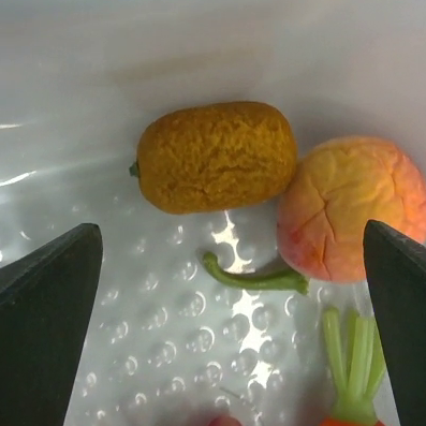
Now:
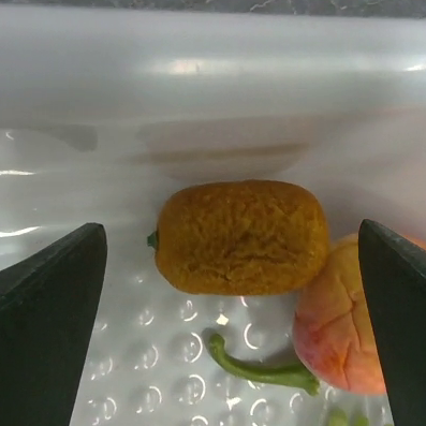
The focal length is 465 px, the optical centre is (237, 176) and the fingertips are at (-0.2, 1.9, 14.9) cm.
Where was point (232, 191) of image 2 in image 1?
[198, 113]
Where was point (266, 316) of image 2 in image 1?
[254, 231]
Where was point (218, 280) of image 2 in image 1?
[197, 195]
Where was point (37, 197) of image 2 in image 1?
[22, 146]
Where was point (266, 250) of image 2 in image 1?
[237, 162]
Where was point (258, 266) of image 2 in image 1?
[231, 177]
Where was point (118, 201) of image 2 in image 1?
[99, 139]
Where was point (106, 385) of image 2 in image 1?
[115, 309]
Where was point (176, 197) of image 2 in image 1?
[149, 129]
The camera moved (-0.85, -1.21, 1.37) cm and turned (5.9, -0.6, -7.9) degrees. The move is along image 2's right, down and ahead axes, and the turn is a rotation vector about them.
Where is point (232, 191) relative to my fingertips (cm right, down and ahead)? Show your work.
Same point in image 1: (198, 113)
Lens distortion: small
With the camera's turn undone = (198, 113) rotated by (-5.9, 0.6, 7.9) degrees = (209, 157)
Parallax in y = 157 - 191 = -34 px
Pixels from centre = 157 - 176 = -19 px
Depth = (focal length * move down - pixels from centre * move ahead) / parallax = (465 * (-1.21) - (-19) * 1.37) / (-34) = (-562.65 - (-26.03)) / (-34) = -536.62 / (-34) = 15.8 cm
Right of the camera = (x - centre x) * depth / focal length = (232 - 237) * 15.8 / 465 = -0.2 cm
Down from the camera = (y - centre y) * depth / focal length = (191 - 176) * 15.8 / 465 = 0.5 cm
Offset = (right, down, depth) - fingertips = (-0.2, 0.5, 15.8) - (-0.2, 1.9, 14.9) = (0.0, -1.4, 0.9) cm
Between the fingers? no
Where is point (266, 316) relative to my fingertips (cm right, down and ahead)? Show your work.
Same point in image 1: (254, 231)
Lens distortion: small
With the camera's turn undone = (254, 231) rotated by (-5.9, 0.6, 7.9) degrees = (248, 282)
Parallax in y = 282 - 316 = -34 px
Pixels from centre = 282 - 176 = 106 px
Depth = (focal length * move down - pixels from centre * move ahead) / parallax = (465 * (-1.21) - 106 * 1.37) / (-34) = (-562.65 - 145.22) / (-34) = -707.87 / (-34) = 20.8 cm
Right of the camera = (x - centre x) * depth / focal length = (266 - 237) * 20.8 / 465 = 1.3 cm
Down from the camera = (y - centre y) * depth / focal length = (316 - 176) * 20.8 / 465 = 6.3 cm
Offset = (right, down, depth) - fingertips = (1.3, 6.3, 20.8) - (-0.2, 1.9, 14.9) = (1.5, 4.4, 5.9) cm
Between the fingers? no
